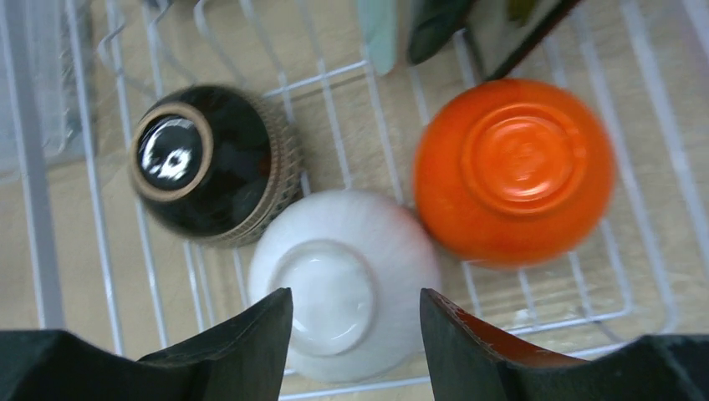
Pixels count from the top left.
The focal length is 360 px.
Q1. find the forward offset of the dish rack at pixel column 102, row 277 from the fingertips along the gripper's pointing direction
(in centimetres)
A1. ~10.7 centimetres.

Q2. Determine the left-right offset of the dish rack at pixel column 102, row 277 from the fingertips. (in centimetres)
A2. Left by 22.0 centimetres.

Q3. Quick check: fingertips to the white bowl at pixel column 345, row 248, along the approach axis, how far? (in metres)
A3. ~0.029 metres.

